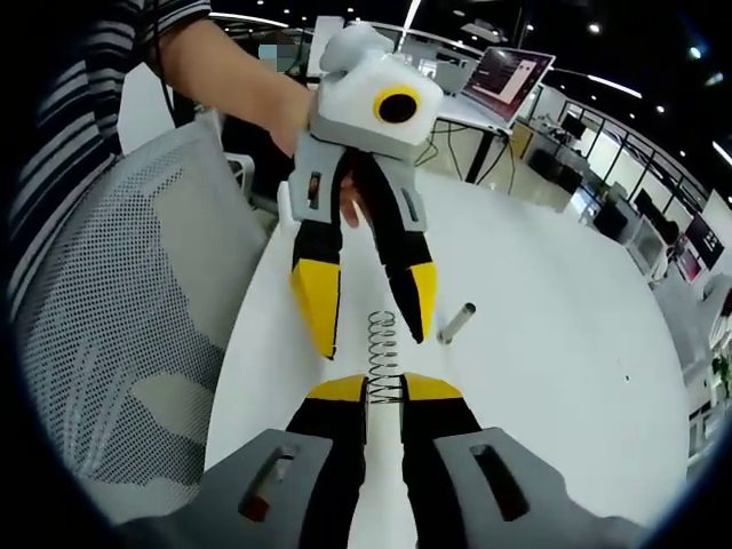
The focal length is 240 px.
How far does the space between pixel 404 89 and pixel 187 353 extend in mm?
260

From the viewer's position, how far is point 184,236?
167mm

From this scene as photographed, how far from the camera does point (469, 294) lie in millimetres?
282

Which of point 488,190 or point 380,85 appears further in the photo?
point 488,190

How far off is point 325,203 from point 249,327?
0.150m

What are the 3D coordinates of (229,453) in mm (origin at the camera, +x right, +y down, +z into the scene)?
(-116, 145, 123)

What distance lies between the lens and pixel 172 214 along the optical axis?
151mm

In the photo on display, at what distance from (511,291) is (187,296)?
1.259 ft

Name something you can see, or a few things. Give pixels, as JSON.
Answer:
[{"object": "mesh chair", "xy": [127, 321]}]

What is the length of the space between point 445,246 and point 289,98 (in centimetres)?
27.1

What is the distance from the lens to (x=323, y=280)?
0.117m

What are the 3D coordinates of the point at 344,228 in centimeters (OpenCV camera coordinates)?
(-4.2, -5.7, 32.2)

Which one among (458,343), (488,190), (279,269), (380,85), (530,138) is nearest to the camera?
(380,85)

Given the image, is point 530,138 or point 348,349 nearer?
point 348,349

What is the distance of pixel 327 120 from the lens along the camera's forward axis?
4.74 inches

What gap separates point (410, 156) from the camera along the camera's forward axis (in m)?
0.161

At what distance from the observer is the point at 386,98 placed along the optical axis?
110 mm

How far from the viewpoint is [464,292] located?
28.4 cm
